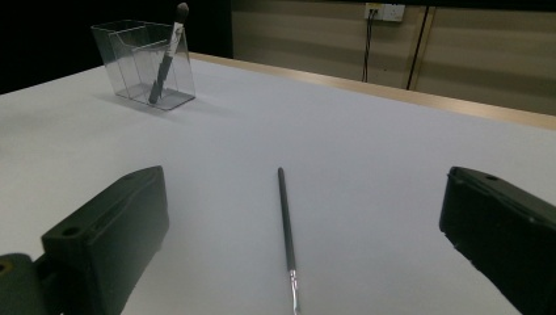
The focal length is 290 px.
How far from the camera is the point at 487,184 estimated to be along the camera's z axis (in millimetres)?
75

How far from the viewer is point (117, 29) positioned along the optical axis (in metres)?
0.415

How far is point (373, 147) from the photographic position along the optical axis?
31.0cm

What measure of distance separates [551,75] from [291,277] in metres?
1.514

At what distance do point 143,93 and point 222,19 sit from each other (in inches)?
39.95

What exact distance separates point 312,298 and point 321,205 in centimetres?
8.2

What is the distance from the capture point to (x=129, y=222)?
0.068 m

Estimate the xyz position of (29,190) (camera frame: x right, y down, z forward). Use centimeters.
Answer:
(-23.2, 3.2, 26.5)

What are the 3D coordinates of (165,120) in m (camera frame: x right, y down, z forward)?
(-0.147, -0.049, 0.376)

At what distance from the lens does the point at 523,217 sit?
64 millimetres

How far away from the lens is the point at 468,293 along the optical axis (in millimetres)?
175

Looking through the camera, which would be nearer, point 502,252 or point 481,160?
point 502,252

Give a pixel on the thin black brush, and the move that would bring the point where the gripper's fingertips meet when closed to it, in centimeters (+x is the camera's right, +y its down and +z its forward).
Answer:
(287, 230), offset (-0.1, 4.9, 10.2)

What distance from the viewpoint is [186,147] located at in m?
0.319

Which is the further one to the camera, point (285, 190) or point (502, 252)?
point (285, 190)

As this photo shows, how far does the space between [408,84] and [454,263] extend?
139.5 centimetres

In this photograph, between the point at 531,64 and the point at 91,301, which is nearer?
the point at 91,301

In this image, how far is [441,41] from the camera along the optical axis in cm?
125.6
